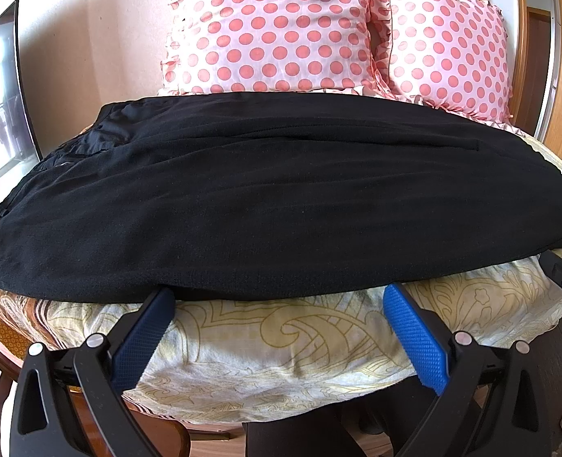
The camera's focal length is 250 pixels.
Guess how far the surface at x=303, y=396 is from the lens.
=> roughly 12.5 centimetres
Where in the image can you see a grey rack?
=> not in view
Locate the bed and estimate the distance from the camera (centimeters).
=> x=281, y=343, 10.1 centimetres
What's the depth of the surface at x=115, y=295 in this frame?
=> roughly 10.3 centimetres
